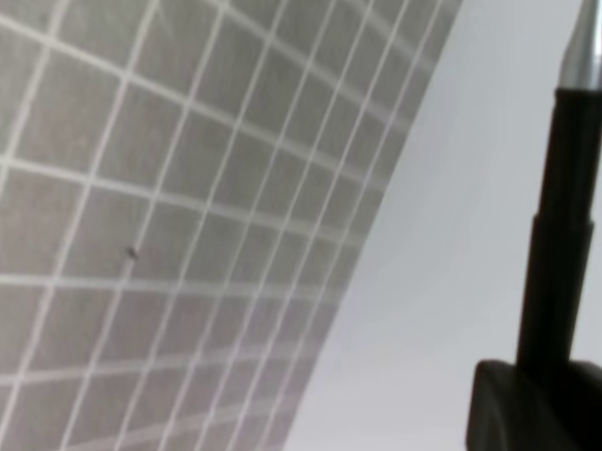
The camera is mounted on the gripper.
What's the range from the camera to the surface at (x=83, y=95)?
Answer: It's 26.6 cm away.
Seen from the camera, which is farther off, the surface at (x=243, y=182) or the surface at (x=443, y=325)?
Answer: The surface at (x=443, y=325) is deeper.
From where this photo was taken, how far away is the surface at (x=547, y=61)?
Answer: It's about 45.6 cm away.
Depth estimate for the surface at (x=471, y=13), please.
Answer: Looks like 49.2 cm.
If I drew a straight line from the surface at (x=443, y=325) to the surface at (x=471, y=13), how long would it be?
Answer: 23.7 cm
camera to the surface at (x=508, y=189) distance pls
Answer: 45.8 cm, roughly.
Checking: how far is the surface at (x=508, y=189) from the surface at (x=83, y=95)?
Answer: The distance is about 30.9 cm.
